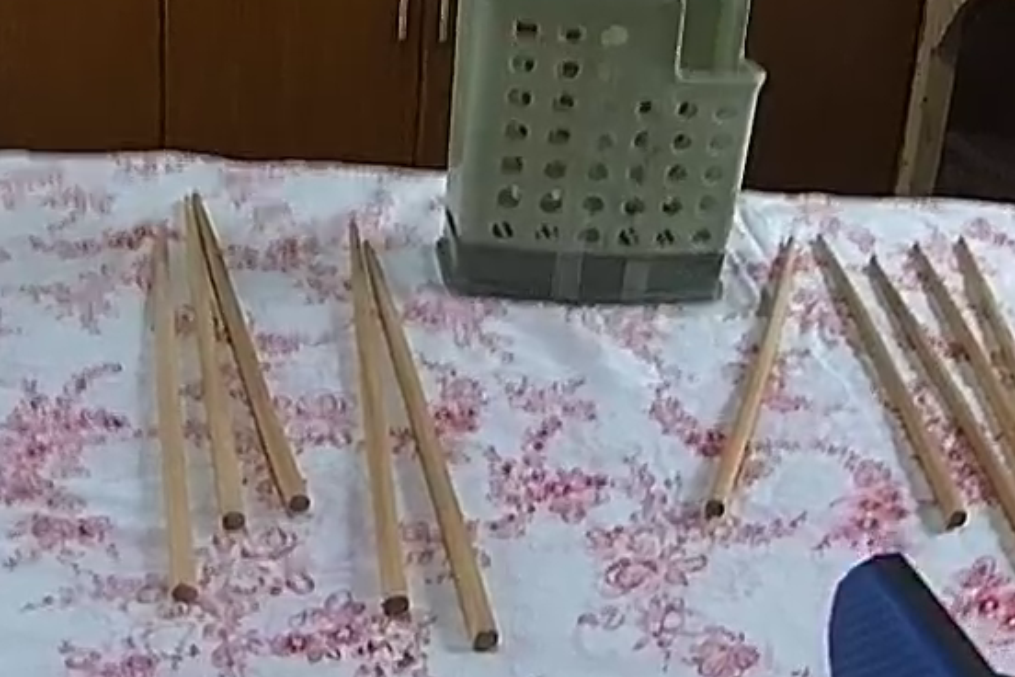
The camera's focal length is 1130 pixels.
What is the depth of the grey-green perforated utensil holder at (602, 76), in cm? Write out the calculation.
Real span ≈ 12.8 cm
Opposite edges: (451, 117), (748, 134)
Apparent span = √((748 − 451)² + (134 − 117)²) = 297 px
Depth = focal length × real span ÷ apparent span = 1130 × 12.8 ÷ 297 = 48.7 cm
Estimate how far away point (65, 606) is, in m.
0.287
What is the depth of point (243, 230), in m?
0.539
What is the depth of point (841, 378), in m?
0.431
